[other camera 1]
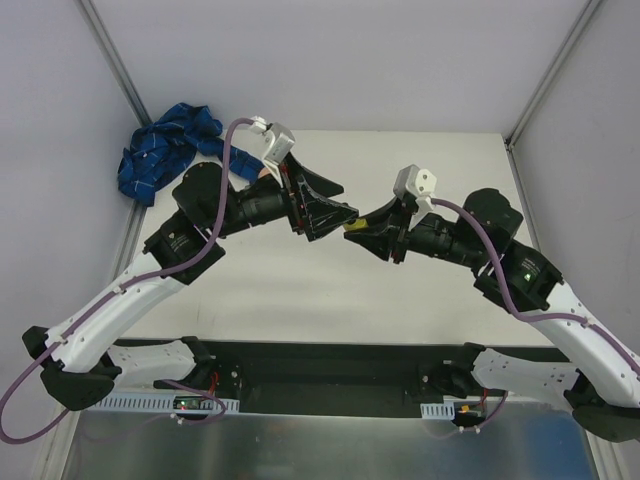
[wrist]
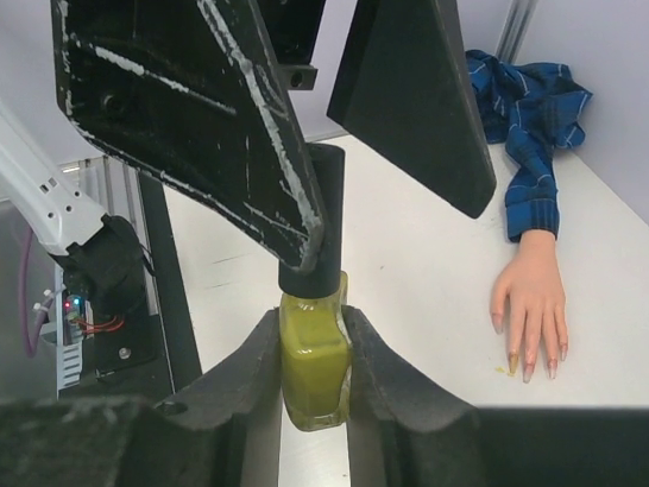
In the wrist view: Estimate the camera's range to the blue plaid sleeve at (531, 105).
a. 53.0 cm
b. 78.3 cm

b. 78.3 cm

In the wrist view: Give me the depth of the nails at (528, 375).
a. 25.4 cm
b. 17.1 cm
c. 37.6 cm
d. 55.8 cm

d. 55.8 cm

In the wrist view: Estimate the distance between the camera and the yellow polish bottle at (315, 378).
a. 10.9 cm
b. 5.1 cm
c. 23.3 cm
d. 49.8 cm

a. 10.9 cm

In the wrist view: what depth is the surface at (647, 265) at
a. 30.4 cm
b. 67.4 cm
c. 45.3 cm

b. 67.4 cm

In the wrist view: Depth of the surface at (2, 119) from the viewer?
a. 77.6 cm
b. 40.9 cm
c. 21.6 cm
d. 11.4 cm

b. 40.9 cm

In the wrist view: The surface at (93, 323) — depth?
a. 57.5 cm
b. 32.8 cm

a. 57.5 cm

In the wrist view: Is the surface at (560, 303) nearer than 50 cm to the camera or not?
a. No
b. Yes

a. No

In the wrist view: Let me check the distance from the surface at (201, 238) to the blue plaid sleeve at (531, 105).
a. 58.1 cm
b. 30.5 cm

a. 58.1 cm

